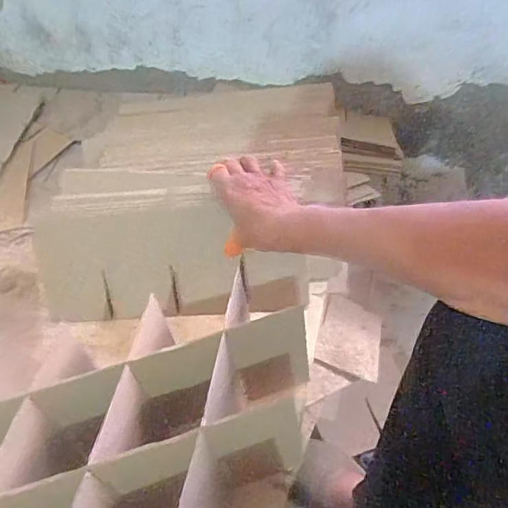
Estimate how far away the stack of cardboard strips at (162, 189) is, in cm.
64.8
